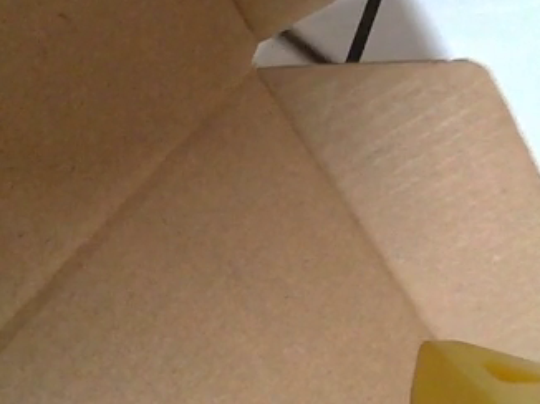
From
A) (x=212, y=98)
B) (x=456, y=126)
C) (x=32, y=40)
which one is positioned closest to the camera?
(x=32, y=40)

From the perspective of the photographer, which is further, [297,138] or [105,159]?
[297,138]

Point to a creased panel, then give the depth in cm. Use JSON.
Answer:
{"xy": [196, 280], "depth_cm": 11.7}

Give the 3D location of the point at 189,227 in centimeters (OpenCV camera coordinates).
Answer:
(-1.4, 0.4, 11.6)

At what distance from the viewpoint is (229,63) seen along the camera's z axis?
0.385 ft

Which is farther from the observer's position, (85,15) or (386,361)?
(386,361)

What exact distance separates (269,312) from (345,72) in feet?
0.16

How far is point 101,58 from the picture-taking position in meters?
0.10

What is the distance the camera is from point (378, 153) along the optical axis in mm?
135

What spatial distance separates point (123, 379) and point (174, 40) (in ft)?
0.19

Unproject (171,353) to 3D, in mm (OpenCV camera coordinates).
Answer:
(-17, 26, 115)

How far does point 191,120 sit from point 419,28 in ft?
0.24

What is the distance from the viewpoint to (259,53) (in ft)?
0.42

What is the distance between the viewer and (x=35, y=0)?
0.307 ft

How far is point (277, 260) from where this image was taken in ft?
0.42

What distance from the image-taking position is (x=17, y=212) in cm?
9.5

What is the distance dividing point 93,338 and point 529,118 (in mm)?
142

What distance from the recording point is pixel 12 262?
9.5 centimetres
